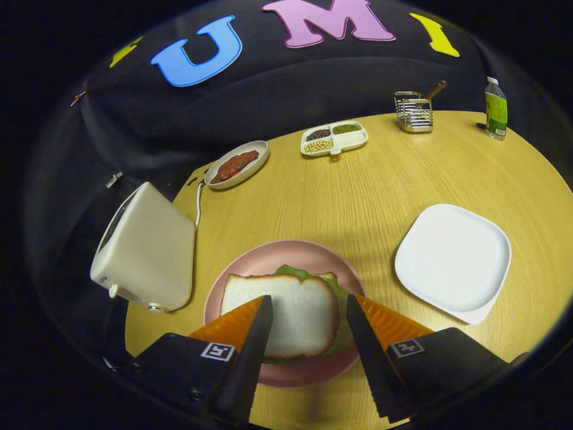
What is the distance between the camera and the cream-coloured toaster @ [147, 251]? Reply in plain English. In this image, the depth of the cream-coloured toaster @ [147, 251] is roughly 8.7 inches.
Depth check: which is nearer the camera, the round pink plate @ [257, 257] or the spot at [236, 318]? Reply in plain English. Of the round pink plate @ [257, 257] and the spot at [236, 318], the camera is closer to the spot at [236, 318].
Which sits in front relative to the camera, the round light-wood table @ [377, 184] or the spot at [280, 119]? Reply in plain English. Of the spot at [280, 119] and the round light-wood table @ [377, 184], the one nearer the lens is the round light-wood table @ [377, 184].
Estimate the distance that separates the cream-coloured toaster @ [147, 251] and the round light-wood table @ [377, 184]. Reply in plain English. The vector from the cream-coloured toaster @ [147, 251] to the round light-wood table @ [377, 184] has a length of 14.6 inches.
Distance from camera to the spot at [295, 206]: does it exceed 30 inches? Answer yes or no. No
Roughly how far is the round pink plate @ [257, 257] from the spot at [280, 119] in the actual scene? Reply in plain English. Taking depth into account, the round pink plate @ [257, 257] and the spot at [280, 119] are 20.5 inches apart.
